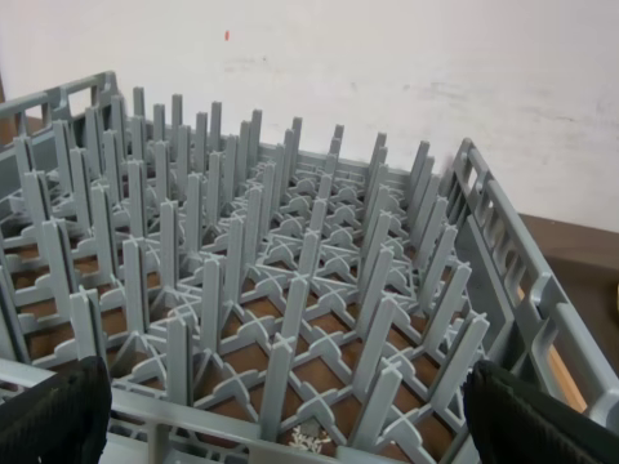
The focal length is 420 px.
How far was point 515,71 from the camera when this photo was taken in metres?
0.526

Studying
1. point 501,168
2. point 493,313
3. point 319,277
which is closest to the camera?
point 493,313

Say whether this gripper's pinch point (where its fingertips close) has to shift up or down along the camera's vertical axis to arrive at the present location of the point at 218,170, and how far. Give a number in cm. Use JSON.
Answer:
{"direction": "up", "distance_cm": 9.6}

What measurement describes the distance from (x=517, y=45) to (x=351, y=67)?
19.9cm

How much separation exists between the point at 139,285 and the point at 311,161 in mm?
363

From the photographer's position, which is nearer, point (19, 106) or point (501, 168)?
point (19, 106)

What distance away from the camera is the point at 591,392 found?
8.30 inches

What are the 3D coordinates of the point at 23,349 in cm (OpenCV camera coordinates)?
(-17.7, 7.3, 24.9)

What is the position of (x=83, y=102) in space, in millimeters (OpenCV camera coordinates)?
(-296, -169, 530)

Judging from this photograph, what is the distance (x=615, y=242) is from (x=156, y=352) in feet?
1.964

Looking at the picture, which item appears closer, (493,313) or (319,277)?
(493,313)

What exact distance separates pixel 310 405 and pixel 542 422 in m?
0.214

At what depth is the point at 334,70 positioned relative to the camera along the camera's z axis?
0.549 meters

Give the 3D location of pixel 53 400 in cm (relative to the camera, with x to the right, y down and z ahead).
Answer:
(-4.6, 3.0, 7.2)

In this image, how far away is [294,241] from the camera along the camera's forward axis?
0.421 meters

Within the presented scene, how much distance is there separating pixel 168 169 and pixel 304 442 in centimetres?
33.0

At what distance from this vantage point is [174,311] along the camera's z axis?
303mm

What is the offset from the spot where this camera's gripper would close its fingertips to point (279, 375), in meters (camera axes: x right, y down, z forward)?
(-0.010, 0.037, 0.112)

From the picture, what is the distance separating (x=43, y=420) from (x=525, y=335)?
28.6 cm

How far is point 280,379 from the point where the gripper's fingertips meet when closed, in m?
0.120

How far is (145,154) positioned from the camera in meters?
0.526

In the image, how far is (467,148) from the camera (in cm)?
52.1

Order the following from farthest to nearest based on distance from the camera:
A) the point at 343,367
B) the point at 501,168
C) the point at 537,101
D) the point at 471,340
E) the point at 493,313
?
the point at 501,168 → the point at 537,101 → the point at 493,313 → the point at 343,367 → the point at 471,340

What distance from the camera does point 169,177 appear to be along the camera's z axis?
1.534 ft

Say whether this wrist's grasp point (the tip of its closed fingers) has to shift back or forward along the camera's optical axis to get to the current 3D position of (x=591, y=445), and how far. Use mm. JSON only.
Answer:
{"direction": "back", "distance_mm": 33}

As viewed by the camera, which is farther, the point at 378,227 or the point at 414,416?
the point at 378,227

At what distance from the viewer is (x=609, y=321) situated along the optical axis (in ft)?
1.342
